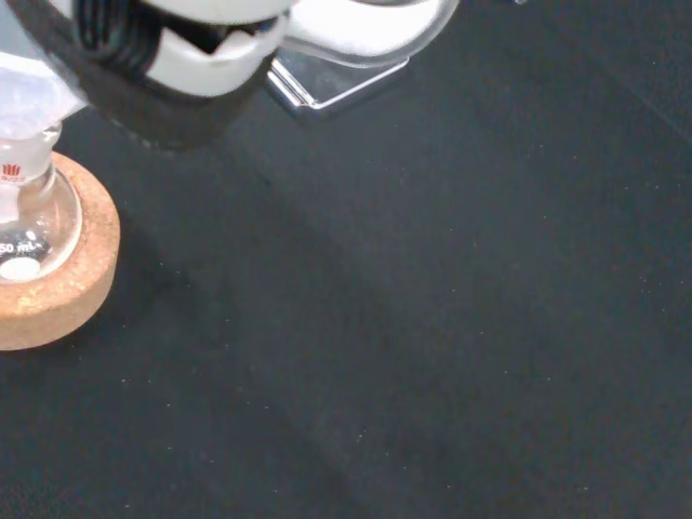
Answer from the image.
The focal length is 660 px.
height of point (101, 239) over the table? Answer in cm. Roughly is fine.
3

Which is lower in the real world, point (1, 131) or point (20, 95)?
point (1, 131)

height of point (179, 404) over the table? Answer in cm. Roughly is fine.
0

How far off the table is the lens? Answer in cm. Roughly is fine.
26

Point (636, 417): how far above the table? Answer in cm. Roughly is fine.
0

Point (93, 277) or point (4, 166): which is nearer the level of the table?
point (93, 277)

